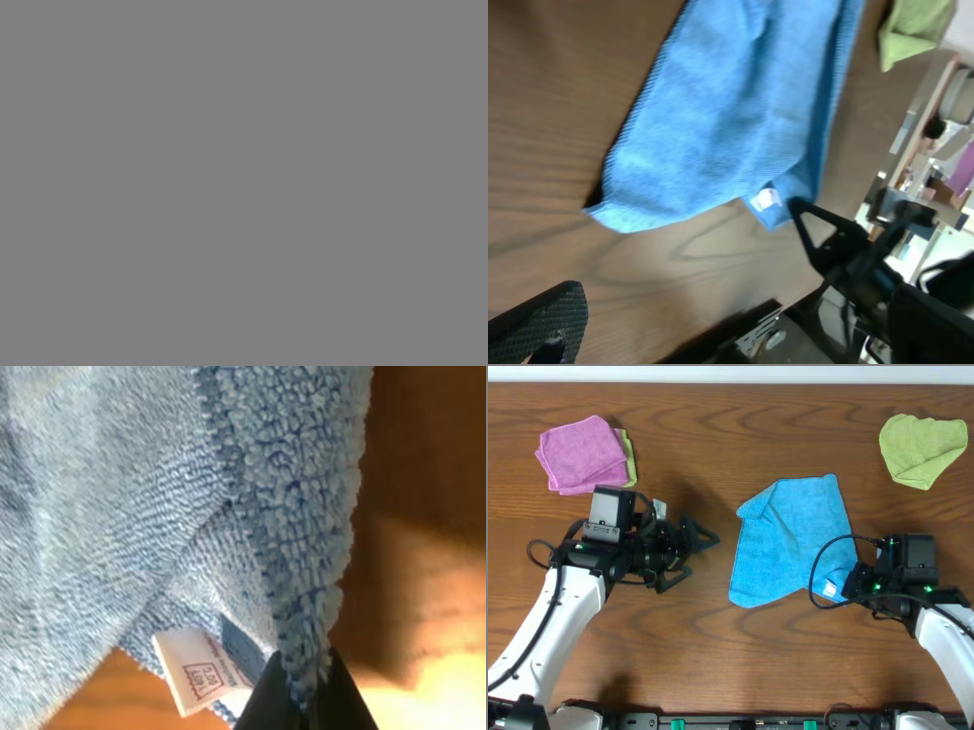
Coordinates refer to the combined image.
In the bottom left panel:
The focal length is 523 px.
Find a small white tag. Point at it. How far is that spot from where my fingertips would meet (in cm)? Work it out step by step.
Where the fingertips would meet: at (294, 688), depth: about 9.5 cm
Small white tag: at (191, 673), depth: about 13.4 cm
Ahead = object depth - fingertip depth = 13.4 - 9.5 = 3.9 cm
Right of the fingertips: about -2.7 cm
Down from the fingertips: about 1.1 cm
Total distance = sqrt(ahead^2 + right^2 + down^2) = sqrt(3.9^2 + (-2.7)^2 + 1.1^2) = 4.9 cm
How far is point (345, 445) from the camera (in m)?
0.102
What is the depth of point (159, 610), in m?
0.143
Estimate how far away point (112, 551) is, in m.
0.142
